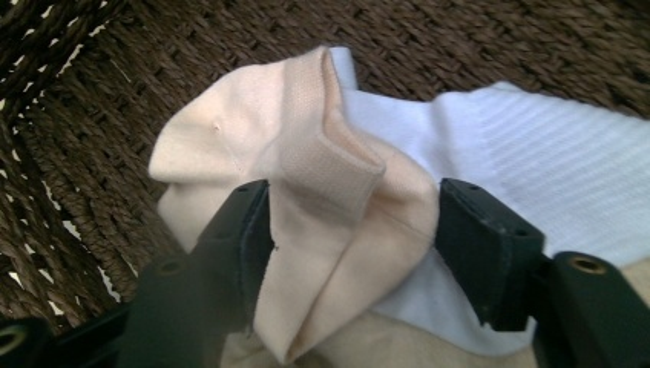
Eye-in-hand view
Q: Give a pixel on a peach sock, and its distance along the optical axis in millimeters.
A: (305,200), 108 millimeters
